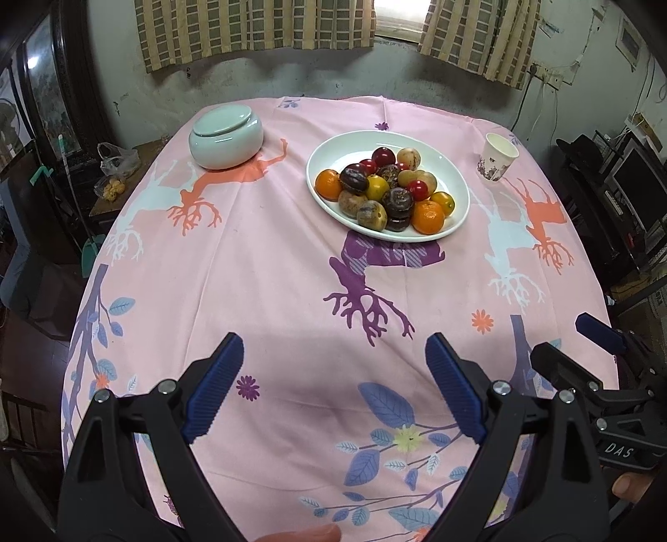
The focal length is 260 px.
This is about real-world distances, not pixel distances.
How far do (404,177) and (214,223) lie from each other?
0.907 feet

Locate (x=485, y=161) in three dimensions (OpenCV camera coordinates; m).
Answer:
(0.286, -0.194, 0.391)

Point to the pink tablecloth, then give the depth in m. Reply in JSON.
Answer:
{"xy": [270, 271], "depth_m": 0.306}

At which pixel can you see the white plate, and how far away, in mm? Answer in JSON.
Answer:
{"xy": [455, 183], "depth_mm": 382}

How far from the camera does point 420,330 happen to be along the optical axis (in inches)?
10.87

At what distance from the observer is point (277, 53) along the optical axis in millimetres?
727

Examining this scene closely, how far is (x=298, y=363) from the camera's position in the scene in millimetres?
254

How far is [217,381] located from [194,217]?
32.7cm

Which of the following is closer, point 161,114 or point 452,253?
point 452,253

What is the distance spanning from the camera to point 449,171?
0.393 meters

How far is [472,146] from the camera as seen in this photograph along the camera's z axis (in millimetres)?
468

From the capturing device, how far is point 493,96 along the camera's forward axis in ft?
2.623

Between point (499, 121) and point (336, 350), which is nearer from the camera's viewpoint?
point (336, 350)

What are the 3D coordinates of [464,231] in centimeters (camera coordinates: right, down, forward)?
(20.0, -5.1, 35.5)

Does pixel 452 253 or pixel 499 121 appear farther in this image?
pixel 499 121

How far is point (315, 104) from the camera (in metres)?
0.523

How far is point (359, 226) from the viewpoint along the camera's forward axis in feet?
1.021

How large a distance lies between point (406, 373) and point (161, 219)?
40.3cm

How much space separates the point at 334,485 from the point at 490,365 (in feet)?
0.738
